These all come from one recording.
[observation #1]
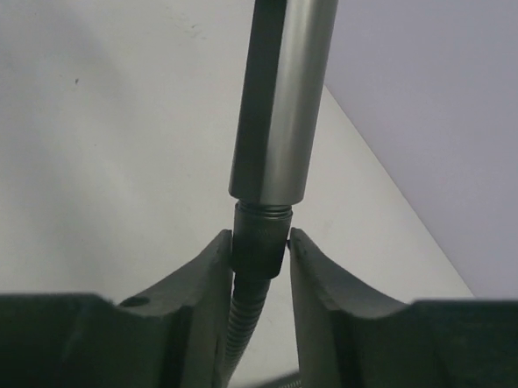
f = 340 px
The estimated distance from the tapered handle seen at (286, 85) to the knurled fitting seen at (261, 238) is 56 millimetres.
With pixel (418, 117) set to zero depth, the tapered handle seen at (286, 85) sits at -506 millimetres.
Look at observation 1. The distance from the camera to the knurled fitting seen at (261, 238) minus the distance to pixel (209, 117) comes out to -285 millimetres.
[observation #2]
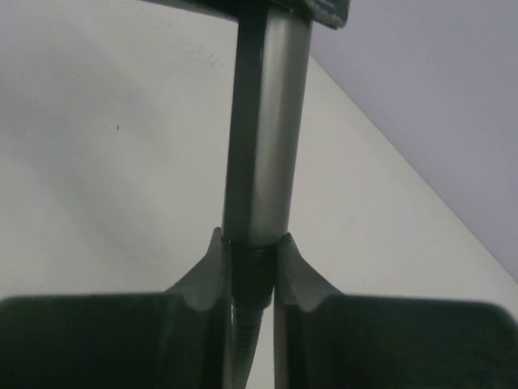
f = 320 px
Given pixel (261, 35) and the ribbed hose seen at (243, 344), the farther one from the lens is the ribbed hose seen at (243, 344).
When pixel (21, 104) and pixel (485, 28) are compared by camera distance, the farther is pixel (485, 28).
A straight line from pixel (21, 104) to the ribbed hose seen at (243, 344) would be 319 millimetres long.
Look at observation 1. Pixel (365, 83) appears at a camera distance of 648 millimetres.
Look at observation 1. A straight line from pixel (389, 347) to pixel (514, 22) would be 644 millimetres long.
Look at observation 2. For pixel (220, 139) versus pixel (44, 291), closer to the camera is pixel (44, 291).
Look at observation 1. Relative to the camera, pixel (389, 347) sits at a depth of 36 millimetres.
